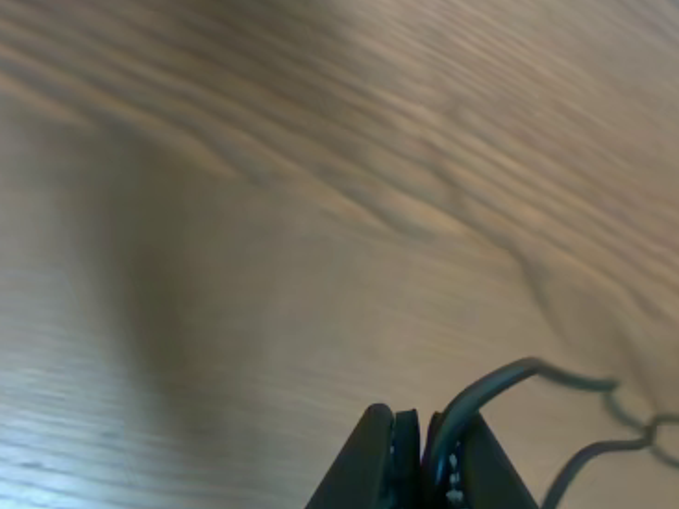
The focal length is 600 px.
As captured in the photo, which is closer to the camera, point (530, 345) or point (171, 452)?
point (171, 452)

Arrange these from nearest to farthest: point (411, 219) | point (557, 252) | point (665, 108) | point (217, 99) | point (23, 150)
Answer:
point (23, 150)
point (217, 99)
point (411, 219)
point (557, 252)
point (665, 108)

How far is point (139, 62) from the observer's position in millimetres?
272

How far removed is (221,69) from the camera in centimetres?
28.3

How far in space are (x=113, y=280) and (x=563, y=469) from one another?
0.816 feet

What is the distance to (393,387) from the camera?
0.972ft

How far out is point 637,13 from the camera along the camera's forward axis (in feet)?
1.227

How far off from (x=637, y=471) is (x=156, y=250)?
29.4cm

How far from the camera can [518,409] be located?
31.8 centimetres

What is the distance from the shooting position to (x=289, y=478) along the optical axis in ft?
0.909

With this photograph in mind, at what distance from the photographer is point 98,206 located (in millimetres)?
262

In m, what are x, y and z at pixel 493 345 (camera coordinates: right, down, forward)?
(0.082, 0.048, 0.316)

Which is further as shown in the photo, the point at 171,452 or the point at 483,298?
the point at 483,298

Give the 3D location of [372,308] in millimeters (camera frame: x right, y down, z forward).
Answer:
(17, 26, 296)

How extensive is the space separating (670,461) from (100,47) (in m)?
0.382

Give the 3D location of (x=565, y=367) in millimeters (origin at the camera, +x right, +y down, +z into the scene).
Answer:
(128, 64, 330)

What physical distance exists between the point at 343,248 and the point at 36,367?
13.4 cm

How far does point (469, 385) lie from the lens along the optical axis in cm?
30.8

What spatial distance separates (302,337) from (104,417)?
0.279ft

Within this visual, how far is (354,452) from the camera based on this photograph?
7.7 cm

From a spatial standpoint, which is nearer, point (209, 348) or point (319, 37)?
point (209, 348)

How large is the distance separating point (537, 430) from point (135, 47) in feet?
0.901

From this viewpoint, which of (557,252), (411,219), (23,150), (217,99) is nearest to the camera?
(23,150)
